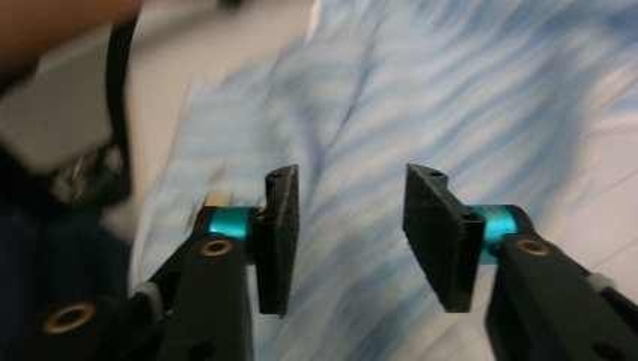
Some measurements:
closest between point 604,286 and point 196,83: point 604,286
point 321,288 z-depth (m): 0.139
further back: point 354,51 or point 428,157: point 354,51
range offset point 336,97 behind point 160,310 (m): 0.147
